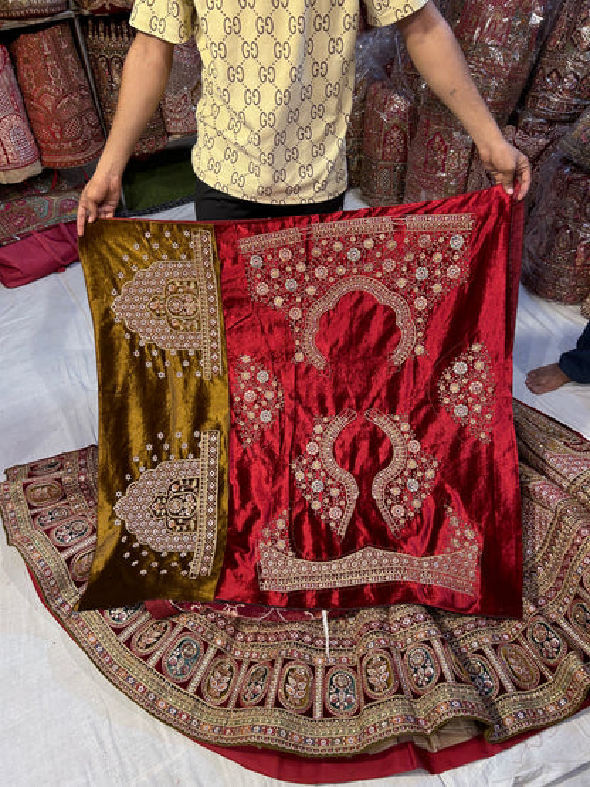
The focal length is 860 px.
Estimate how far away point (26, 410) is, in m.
2.30
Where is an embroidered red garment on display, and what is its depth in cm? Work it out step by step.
Position in the image: (315, 404)
Edge pixels: (107, 383), (511, 426)
Size in pixels = √((511 - 107)² + (426 - 383)²) = 406 px
True size ≈ 82.0 cm
Distance from the camera = focal length × true size / size in pixels = 860 × 82.0 / 406 = 173.7 cm
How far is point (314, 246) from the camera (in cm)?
166.2
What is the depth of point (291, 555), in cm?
173.8
